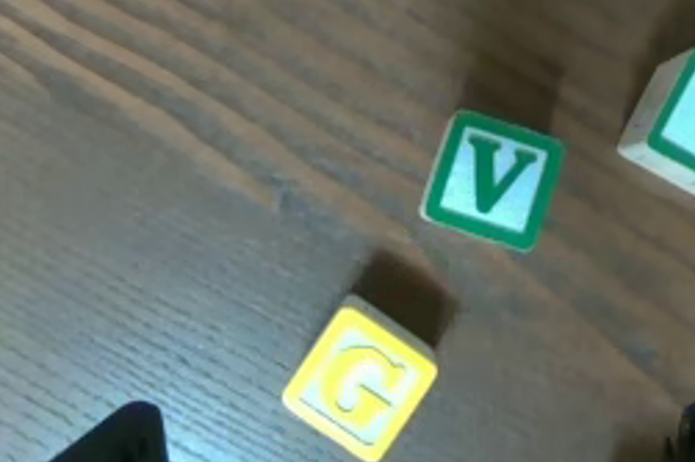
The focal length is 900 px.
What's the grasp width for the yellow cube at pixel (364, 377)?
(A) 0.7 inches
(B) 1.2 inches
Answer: (B)
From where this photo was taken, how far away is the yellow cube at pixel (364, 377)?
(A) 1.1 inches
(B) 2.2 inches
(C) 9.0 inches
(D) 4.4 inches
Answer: (C)
